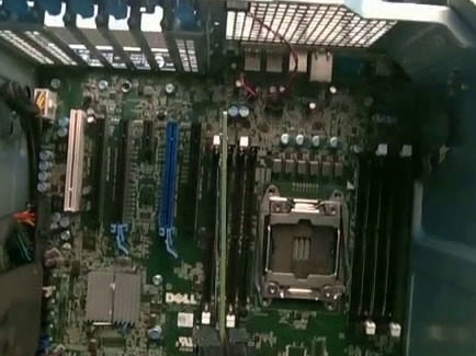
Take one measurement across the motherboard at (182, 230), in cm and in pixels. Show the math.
Physical size ≈ 31.4 cm
Endpoints: (45, 234), (410, 226)
Size in the image = √((410 - 45)² + (234 - 226)²) = 365 px
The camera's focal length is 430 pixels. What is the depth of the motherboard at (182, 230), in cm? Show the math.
Depth = focal length × physical size / size in the image = 430 × 31.4 / 365 = 37.0 cm
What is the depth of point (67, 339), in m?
0.376
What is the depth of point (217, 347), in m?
0.123
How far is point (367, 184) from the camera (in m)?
0.368
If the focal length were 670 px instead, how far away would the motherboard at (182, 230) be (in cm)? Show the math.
Depth = focal length × physical size / size in the image = 670 × 31.4 / 365 = 57.6 cm
